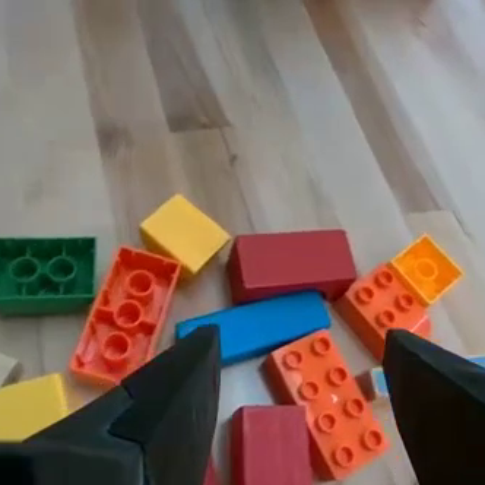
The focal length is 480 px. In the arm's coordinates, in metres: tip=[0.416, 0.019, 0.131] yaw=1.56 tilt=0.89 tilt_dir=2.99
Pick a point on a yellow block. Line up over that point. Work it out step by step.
Yellow block: at (183, 234)
Where the gripper would land: (246, 430)
Offset right in the image ≈ -0.034 m
Offset up in the image ≈ 0.096 m
Image right, in the arm's axes = (cos(yaw), sin(yaw)) = (cos(1.56), sin(1.56)) = (0.011, 1.000)
Image up, in the arm's axes = (-sin(yaw), cos(yaw)) = (-1.000, 0.011)
Move = offset right × image right + offset up × image up = -0.034 × (0.011, 1.000) + 0.096 × (-1.000, 0.011) = (-0.096, -0.033) m
Target = tip + move = (0.416, 0.019) + (-0.096, -0.033) = (0.320, -0.014) m
Length of the move = √((-0.096)² + (-0.033)²) = 0.102 m
Lined up already (within 0.02 m)? 0.102 ≥ 0.02, so no
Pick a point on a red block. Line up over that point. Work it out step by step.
Red block: at (282, 263)
Where the gripper would land: (246, 430)
Offset right in the image ≈ 0.016 m
Offset up in the image ≈ 0.080 m
Image right, in the arm's axes = (cos(yaw), sin(yaw)) = (cos(1.56), sin(1.56)) = (0.011, 1.000)
Image up, in the arm's axes = (-sin(yaw), cos(yaw)) = (-1.000, 0.011)
Move = offset right × image right + offset up × image up = 0.016 × (0.011, 1.000) + 0.080 × (-1.000, 0.011) = (-0.080, 0.017) m
Target = tip + move = (0.416, 0.019) + (-0.080, 0.017) = (0.336, 0.036) m
Length of the move = √((-0.080)² + 0.017²) = 0.082 m
Lined up already (within 0.02 m)? 0.082 ≥ 0.02, so no
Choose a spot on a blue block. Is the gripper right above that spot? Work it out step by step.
Blue block: at (263, 323)
Where the gripper would land: (246, 430)
Offset right in the image ≈ 0.008 m
Offset up in the image ≈ 0.054 m
Image right, in the arm's axes = (cos(yaw), sin(yaw)) = (cos(1.56), sin(1.56)) = (0.011, 1.000)
Image up, in the arm's axes = (-sin(yaw), cos(yaw)) = (-1.000, 0.011)
Move = offset right × image right + offset up × image up = 0.008 × (0.011, 1.000) + 0.054 × (-1.000, 0.011) = (-0.054, 0.009) m
Target = tip + move = (0.416, 0.019) + (-0.054, 0.009) = (0.362, 0.028) m
Length of the move = √((-0.054)² + 0.009²) = 0.055 m
Lined up (within 0.02 m)? 0.055 ≥ 0.02, so no
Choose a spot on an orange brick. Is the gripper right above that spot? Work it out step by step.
Orange brick: at (311, 382)
Where the gripper would land: (246, 430)
Offset right in the image ≈ 0.031 m
Offset up in the image ≈ 0.024 m
Image right, in the arm's axes = (cos(yaw), sin(yaw)) = (cos(1.56), sin(1.56)) = (0.011, 1.000)
Image up, in the arm's axes = (-sin(yaw), cos(yaw)) = (-1.000, 0.011)
Move = offset right × image right + offset up × image up = 0.031 × (0.011, 1.000) + 0.024 × (-1.000, 0.011) = (-0.024, 0.031) m
Target = tip + move = (0.416, 0.019) + (-0.024, 0.031) = (0.392, 0.050) m
Length of the move = √((-0.024)² + 0.031²) = 0.039 m
Lined up (within 0.02 m)? 0.039 ≥ 0.02, so no
